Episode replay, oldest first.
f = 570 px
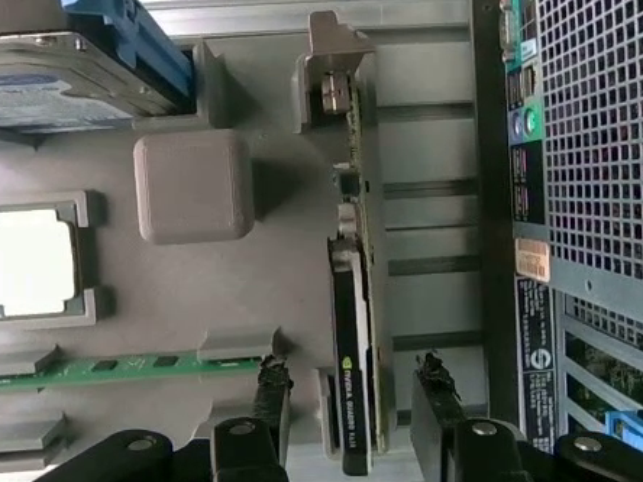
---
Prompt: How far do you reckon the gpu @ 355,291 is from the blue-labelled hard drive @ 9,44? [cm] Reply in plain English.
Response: Approximately 13.6 centimetres.

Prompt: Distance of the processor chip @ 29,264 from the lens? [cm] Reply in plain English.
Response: Close to 26.9 centimetres.

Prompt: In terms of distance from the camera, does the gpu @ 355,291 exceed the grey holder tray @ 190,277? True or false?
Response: false

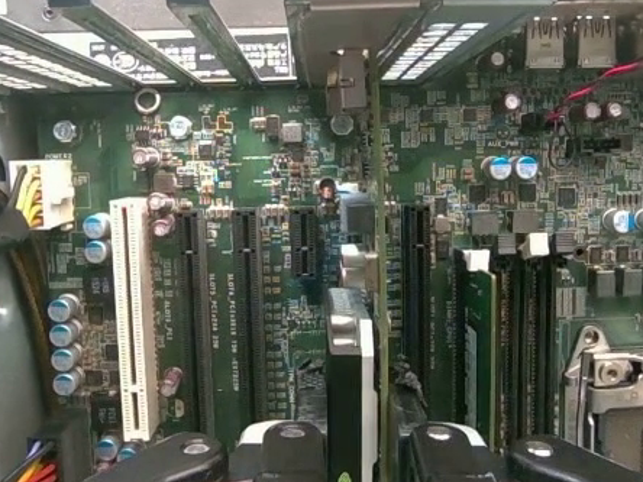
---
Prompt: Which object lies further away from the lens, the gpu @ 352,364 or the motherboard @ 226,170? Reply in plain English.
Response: The motherboard is further.

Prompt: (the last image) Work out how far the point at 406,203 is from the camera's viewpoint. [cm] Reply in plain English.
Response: That's 21.0 centimetres.

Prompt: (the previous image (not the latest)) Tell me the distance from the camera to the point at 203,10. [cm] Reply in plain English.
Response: It's about 28.4 centimetres away.

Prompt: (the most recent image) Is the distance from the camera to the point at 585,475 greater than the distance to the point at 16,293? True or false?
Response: false

